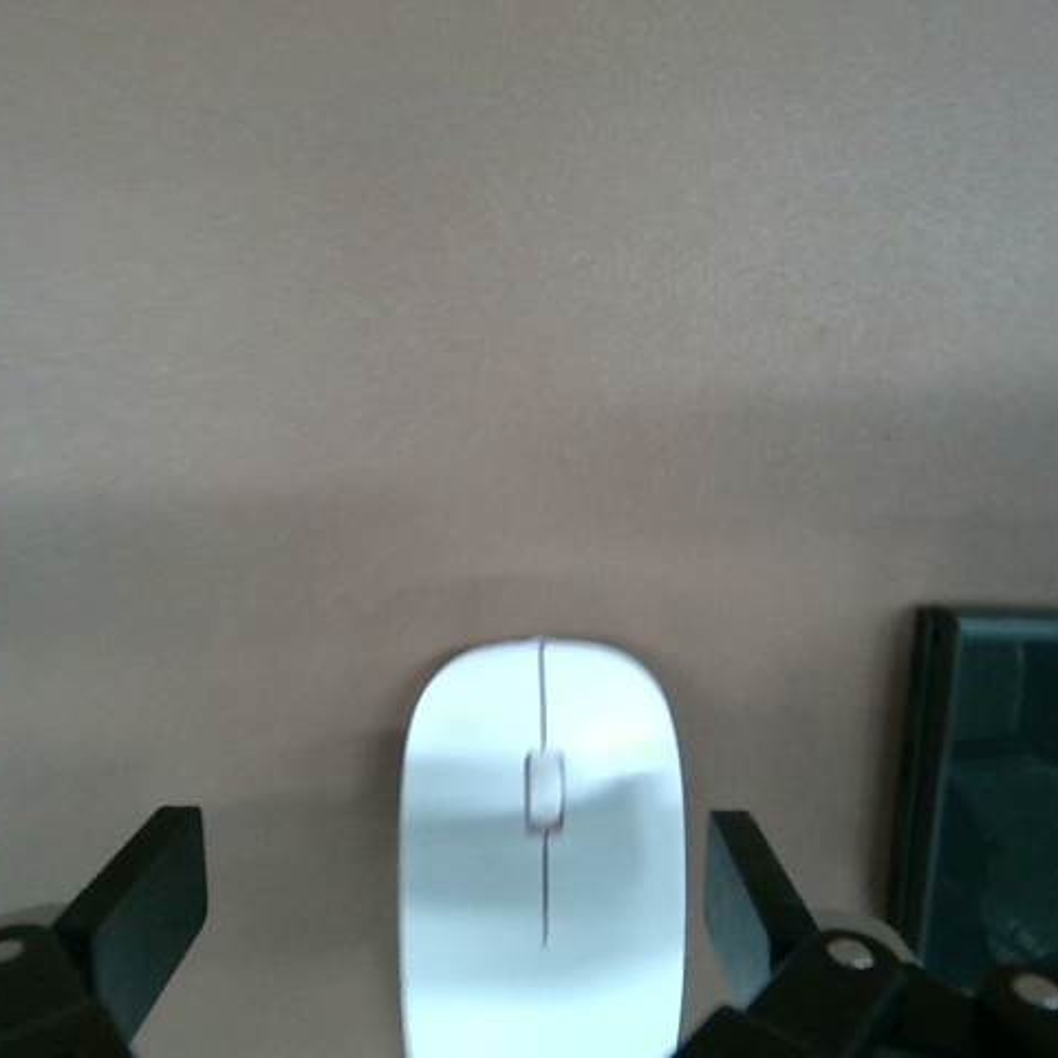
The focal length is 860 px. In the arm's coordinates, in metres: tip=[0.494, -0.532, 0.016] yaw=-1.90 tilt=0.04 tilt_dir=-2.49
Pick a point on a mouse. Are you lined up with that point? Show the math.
Mouse: at (538, 776)
Spot straight below the gripper: (455, 861)
Offset right in the image ≈ 0.017 m
Offset up in the image ≈ 0.016 m
Image right, in the arm's axes = (cos(yaw), sin(yaw)) = (cos(-1.90), sin(-1.90)) = (-0.323, -0.946)
Image up, in the arm's axes = (-sin(yaw), cos(yaw)) = (0.946, -0.323)
Move = offset right × image right + offset up × image up = 0.017 × (-0.323, -0.946) + 0.016 × (0.946, -0.323) = (0.010, -0.021) m
Target = tip + move = (0.494, -0.532) + (0.010, -0.021) = (0.504, -0.553) m
Distance to move = √(0.010² + (-0.021)²) = 0.023 m
Lined up (within 0.02 m)? 0.023 ≥ 0.02, so no
